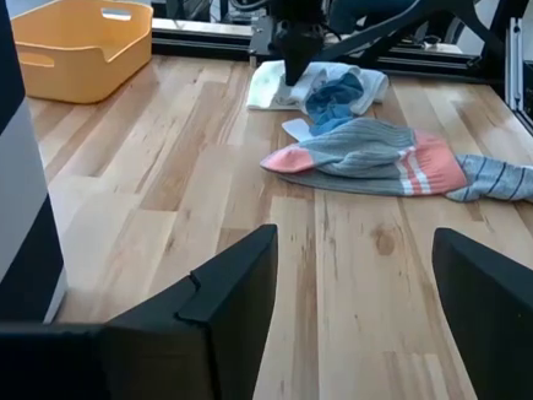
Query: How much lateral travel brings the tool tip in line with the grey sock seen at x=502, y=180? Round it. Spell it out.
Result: Right twenty centimetres.
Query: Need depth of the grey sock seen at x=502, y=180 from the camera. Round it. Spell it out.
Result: Forty-six centimetres.
